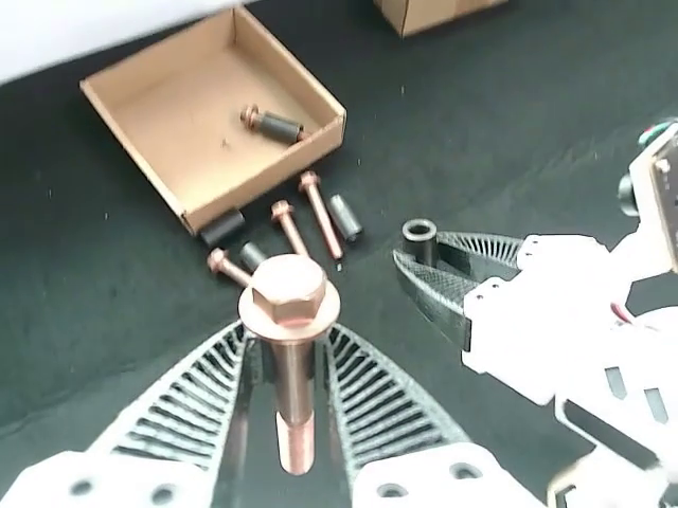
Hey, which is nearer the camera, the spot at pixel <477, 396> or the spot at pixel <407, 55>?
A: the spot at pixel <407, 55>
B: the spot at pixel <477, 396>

B: the spot at pixel <477, 396>

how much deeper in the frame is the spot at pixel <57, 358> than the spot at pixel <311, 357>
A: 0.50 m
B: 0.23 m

B: 0.23 m

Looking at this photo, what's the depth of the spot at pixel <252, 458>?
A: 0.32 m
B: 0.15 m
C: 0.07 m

A: 0.32 m

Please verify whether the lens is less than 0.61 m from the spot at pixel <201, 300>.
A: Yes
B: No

A: Yes

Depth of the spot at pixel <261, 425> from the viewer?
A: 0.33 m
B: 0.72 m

A: 0.33 m

